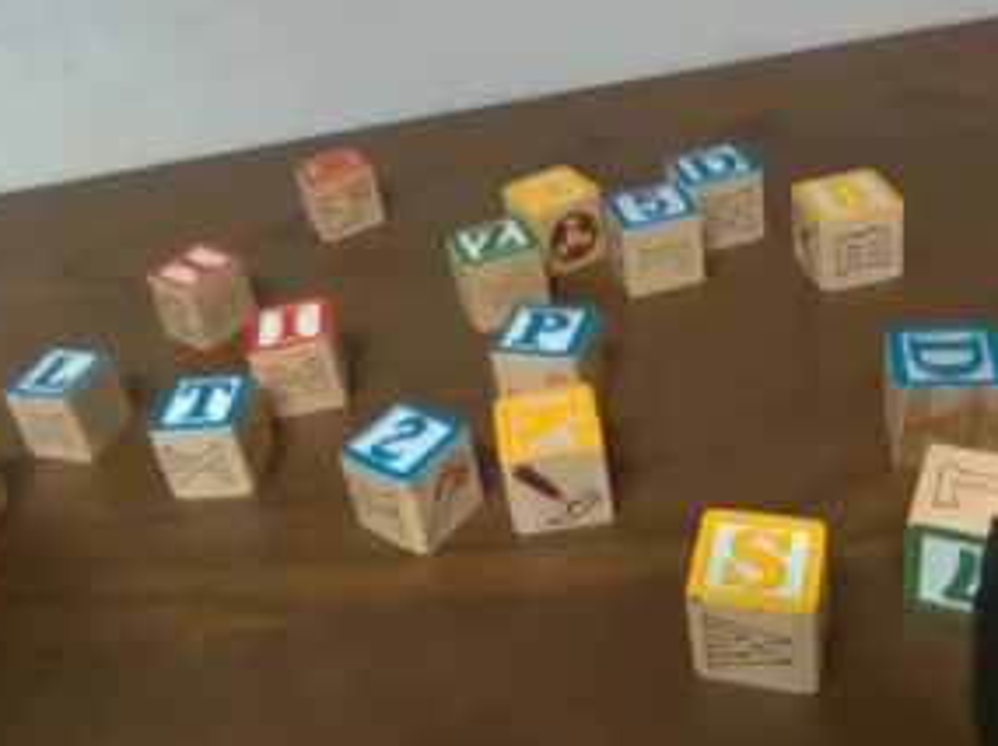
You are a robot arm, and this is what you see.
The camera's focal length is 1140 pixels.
Input: To bring the red-faced cube @ (295, 355) over to the block @ (761, 551), does the robot need to move it down or up in the image? Return JSON.
Output: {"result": "down"}
Input: For the red-faced cube @ (295, 355), the stationary target, which direction must the block @ (761, 551) be moved horizontally in the image? Return JSON.
Output: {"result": "left"}
Input: Toward the block @ (761, 551): does the red-faced cube @ (295, 355) go closer to the camera or farther from the camera? Return JSON.
Output: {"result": "closer"}
Input: Is the block @ (761, 551) too wide for gripper fingers that max out at 1.9cm? Return JSON.
Output: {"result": true}
Input: Is the red-faced cube @ (295, 355) too wide to fit in a gripper that opens to 7cm? Return JSON.
Output: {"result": false}
